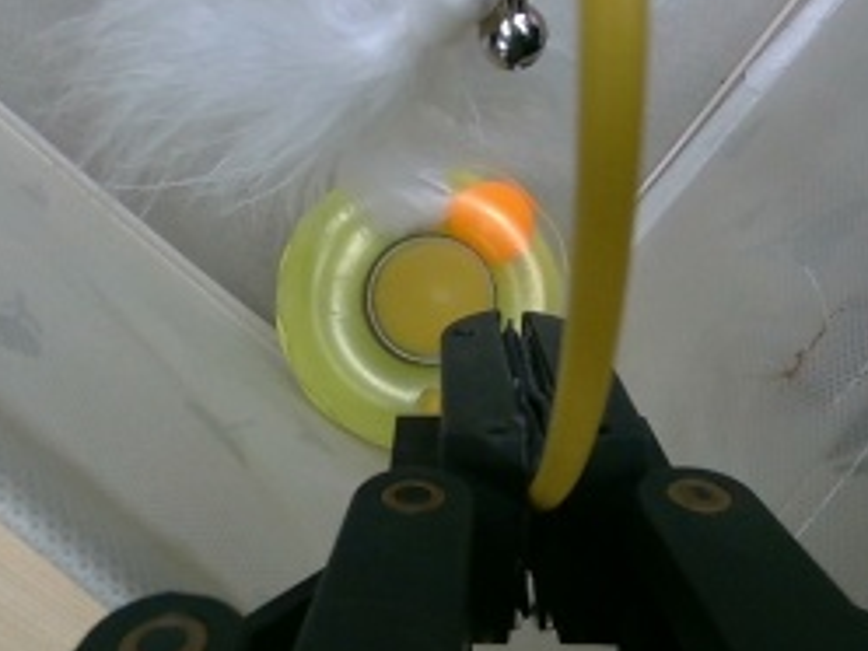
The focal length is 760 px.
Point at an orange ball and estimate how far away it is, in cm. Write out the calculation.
Pixel: (491, 208)
Opposite edges: (446, 224), (533, 224)
Apparent size = 533 - 446 = 87 px
Actual size ≈ 2.5 cm
Depth = focal length · actual size / apparent size = 760 · 2.5 / 87 = 21.8 cm
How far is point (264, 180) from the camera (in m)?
0.262
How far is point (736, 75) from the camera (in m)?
0.267
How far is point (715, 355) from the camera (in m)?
0.168
